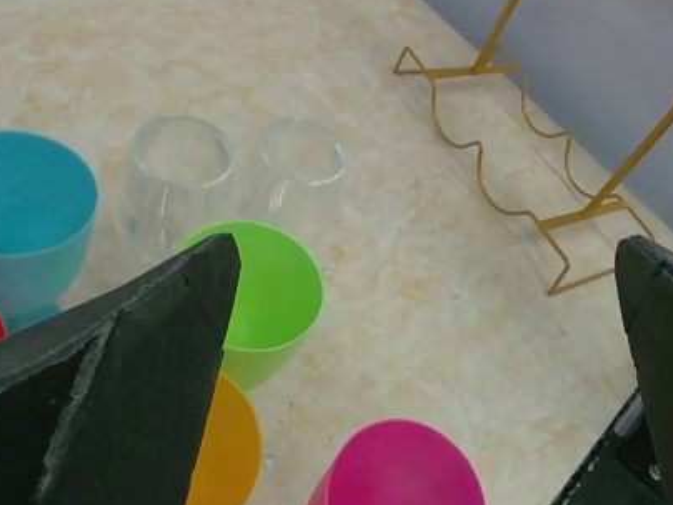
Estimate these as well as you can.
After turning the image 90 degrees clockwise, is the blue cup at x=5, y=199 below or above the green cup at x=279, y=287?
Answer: above
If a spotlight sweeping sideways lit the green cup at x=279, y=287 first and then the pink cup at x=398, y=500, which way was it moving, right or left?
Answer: right
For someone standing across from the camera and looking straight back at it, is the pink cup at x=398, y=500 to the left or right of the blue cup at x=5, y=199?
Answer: left
